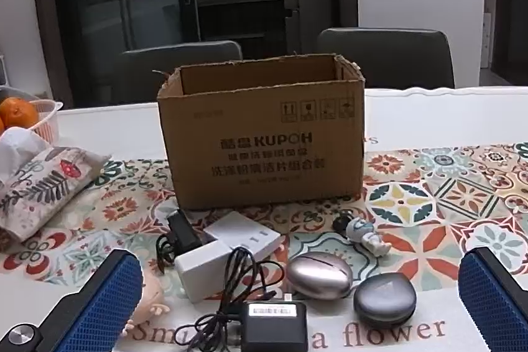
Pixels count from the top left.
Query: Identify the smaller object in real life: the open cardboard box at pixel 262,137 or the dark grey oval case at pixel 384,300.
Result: The dark grey oval case
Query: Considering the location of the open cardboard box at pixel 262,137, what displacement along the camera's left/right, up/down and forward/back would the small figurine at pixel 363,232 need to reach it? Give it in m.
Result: 0.11 m to the left, 0.10 m up, 0.04 m forward
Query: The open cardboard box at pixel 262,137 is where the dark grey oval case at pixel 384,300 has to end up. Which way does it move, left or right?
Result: Left
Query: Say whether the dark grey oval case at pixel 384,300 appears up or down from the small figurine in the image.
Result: Down
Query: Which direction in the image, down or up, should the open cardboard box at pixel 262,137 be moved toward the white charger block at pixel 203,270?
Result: Down
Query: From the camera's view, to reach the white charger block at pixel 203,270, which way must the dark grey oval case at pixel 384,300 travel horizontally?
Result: Left
